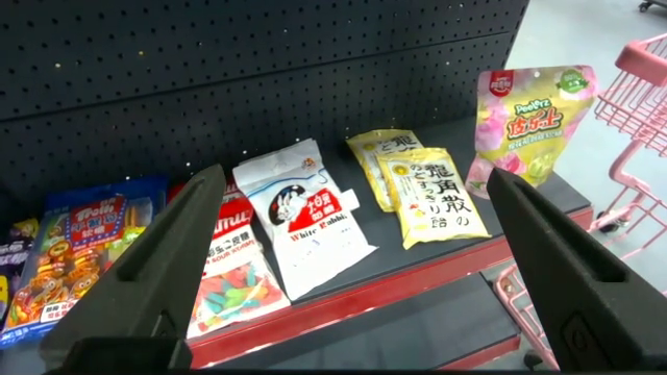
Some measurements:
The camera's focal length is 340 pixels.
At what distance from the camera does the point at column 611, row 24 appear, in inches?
From the lens, the point at column 611, row 24 is about 97.9 inches away.
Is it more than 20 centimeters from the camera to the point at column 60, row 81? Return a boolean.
true
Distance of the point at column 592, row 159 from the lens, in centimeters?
Along the camera's viewing axis, the point at column 592, row 159 is 147.8 centimeters out.
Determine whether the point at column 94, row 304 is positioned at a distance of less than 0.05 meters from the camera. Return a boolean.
false
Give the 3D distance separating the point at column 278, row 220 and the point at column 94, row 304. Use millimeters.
The direct distance between the point at column 278, row 220 and the point at column 94, row 304 works out to 396 millimeters.
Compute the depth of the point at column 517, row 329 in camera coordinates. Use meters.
Relative to the camera, the point at column 517, row 329 sits at a depth of 0.798 meters.
